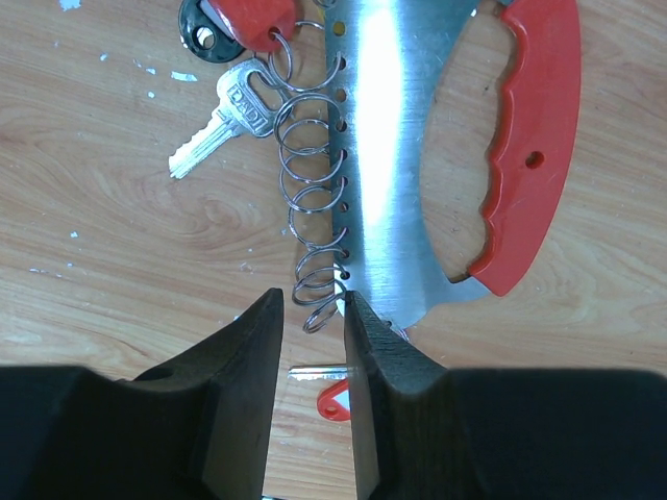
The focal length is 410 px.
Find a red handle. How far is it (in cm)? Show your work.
Position in the image: (532, 153)
Edge pixels: (495, 142), (572, 152)
Apparent size = sqrt((572 - 495)^2 + (152 - 142)^2) = 78 px
Real size: about 2.8 cm
Depth = focal length * real size / apparent size = 410 * 2.8 / 78 = 14.7 cm
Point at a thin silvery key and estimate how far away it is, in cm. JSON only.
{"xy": [242, 111], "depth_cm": 14.2}
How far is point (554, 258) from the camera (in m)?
0.172
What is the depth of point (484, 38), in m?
0.135
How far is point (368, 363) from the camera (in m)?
0.082
